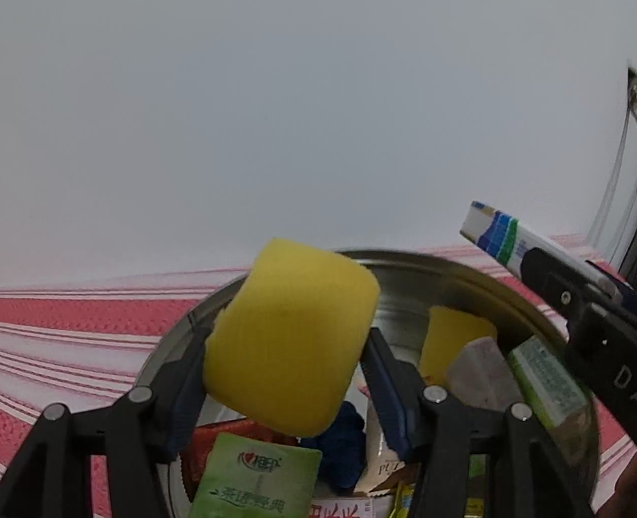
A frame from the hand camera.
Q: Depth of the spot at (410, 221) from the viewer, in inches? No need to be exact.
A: 14
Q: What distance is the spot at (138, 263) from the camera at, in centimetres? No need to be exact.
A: 35
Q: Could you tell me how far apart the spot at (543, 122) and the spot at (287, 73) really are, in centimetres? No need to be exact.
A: 31
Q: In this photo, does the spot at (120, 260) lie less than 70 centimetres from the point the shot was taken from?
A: Yes.
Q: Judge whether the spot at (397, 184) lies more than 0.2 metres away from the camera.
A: Yes.
